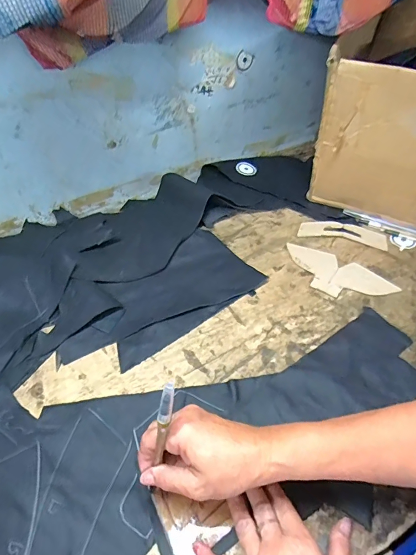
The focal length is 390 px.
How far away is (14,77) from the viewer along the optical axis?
0.51m

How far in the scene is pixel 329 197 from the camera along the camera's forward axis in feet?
2.16

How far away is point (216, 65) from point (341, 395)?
1.786ft

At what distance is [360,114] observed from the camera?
53.5cm

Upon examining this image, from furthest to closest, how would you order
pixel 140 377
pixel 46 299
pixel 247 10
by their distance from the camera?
pixel 247 10 → pixel 46 299 → pixel 140 377

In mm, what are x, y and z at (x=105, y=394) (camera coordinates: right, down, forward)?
(-117, 134, 443)

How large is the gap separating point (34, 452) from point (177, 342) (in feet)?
0.64

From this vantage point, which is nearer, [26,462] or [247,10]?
[26,462]

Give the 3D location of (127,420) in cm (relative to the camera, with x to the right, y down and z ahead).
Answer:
(-8.7, 15.5, 41.8)

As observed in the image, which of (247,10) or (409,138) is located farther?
(247,10)

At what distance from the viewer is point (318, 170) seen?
633 millimetres

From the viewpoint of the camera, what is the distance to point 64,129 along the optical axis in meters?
0.59

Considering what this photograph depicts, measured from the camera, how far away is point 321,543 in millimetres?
339

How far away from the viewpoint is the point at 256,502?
341mm

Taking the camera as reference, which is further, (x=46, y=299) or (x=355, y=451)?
(x=46, y=299)

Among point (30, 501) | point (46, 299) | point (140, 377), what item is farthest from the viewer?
point (46, 299)

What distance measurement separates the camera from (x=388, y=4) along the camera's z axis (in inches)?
20.75

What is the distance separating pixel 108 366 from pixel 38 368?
0.280 feet

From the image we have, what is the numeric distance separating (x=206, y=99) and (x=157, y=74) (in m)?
0.11

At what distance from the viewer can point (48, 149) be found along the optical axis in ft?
1.97

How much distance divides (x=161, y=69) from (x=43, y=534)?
23.95 inches

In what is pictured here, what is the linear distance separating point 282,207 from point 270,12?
29.2 cm

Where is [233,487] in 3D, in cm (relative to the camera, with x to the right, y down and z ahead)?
(2.0, 16.4, 30.1)
